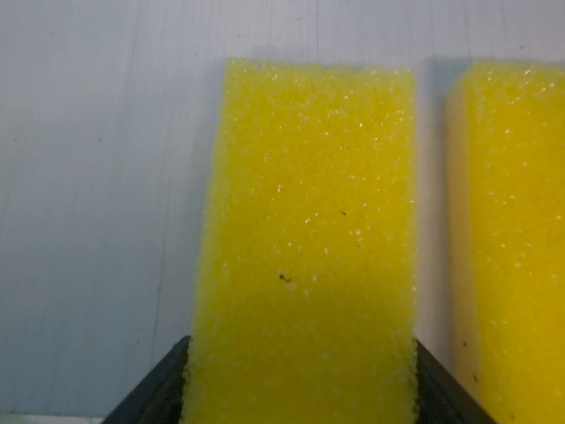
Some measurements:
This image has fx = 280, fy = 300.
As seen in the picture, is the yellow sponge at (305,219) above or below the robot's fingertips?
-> above
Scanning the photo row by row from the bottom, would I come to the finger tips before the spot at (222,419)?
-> no
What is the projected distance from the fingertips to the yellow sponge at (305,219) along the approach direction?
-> 0.5 in
